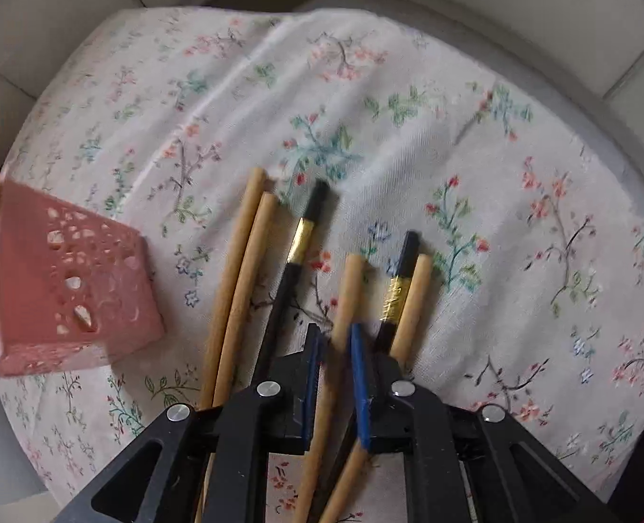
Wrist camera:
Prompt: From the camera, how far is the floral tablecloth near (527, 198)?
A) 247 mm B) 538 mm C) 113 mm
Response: C

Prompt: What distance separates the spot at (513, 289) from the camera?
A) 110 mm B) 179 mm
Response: A

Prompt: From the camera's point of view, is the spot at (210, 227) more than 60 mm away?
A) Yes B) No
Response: A

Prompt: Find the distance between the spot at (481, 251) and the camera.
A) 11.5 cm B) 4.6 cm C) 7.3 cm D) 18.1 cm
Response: A

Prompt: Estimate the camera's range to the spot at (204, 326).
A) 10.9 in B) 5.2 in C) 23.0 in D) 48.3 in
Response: B

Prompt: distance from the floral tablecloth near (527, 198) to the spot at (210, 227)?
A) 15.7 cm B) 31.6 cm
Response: A

